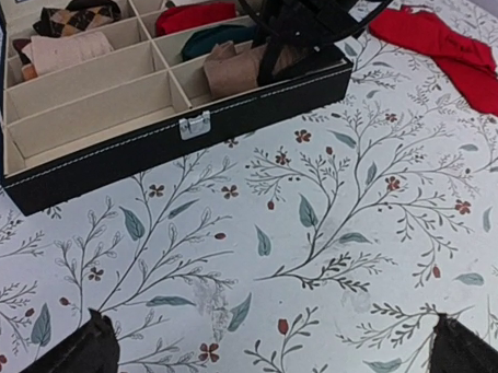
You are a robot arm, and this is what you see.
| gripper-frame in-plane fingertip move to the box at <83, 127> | 17.8 centimeters to the left, 2.7 centimeters down |
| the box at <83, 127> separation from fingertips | 29.9 centimeters |
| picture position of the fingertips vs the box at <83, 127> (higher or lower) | lower |
